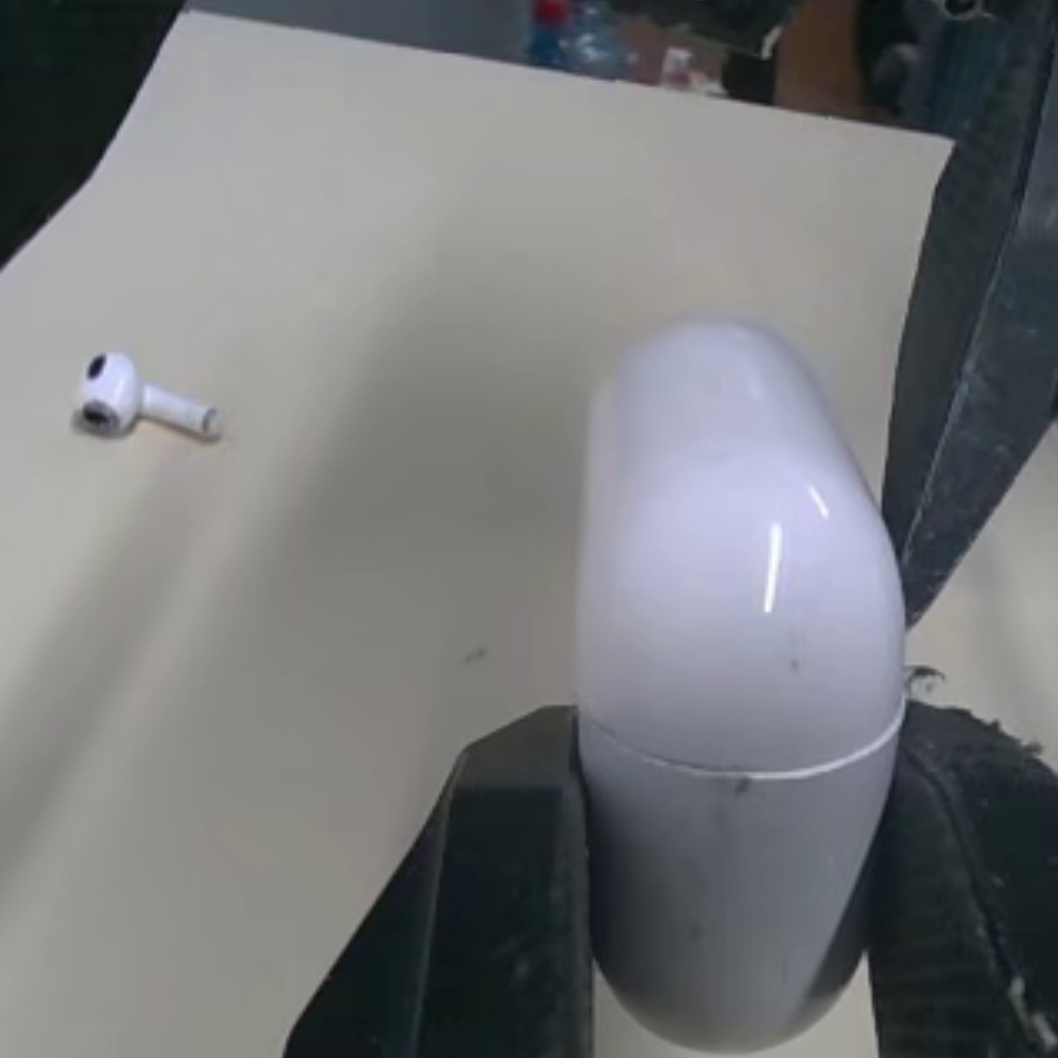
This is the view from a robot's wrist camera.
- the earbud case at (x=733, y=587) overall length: 0.050 m
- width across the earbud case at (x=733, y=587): 0.020 m
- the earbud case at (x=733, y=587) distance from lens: 0.075 m
